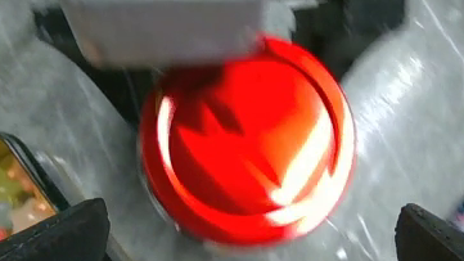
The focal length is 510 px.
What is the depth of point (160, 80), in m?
0.145
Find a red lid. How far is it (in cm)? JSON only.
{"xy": [248, 140], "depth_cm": 14.2}
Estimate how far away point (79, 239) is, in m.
0.130
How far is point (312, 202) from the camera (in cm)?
14.1
